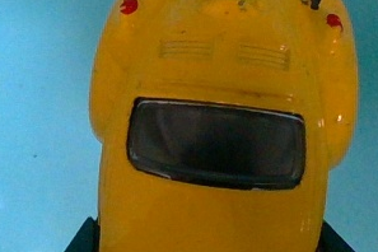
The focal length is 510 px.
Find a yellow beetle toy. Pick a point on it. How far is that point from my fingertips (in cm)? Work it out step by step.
Where the fingertips would meet: pixel (191, 223), depth ≈ 10.2 cm
Yellow beetle toy: pixel (218, 173), depth ≈ 7.4 cm
Ahead = object depth − fingertip depth = 7.4 − 10.2 = -2.8 cm
Right of the fingertips ≈ 0.1 cm
Down from the fingertips ≈ -1.3 cm
Straight-line distance = √(ahead² + right² + down²) = √((-2.8)² + 0.1² + (-1.3)²) = 3.1 cm
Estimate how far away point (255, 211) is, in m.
0.07
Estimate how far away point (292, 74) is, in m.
0.08
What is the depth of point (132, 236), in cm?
7.7
